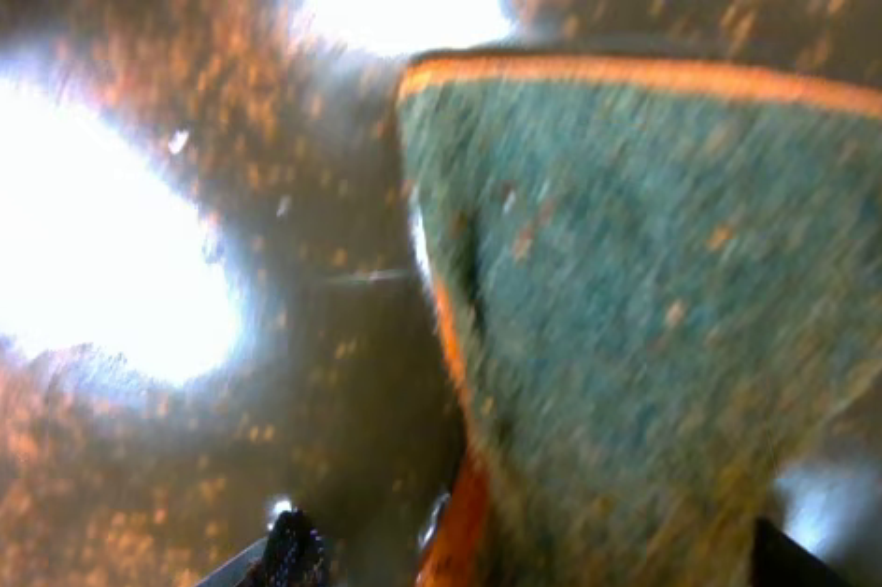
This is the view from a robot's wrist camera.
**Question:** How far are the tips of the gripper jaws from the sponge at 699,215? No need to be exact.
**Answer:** It's 6 centimeters.

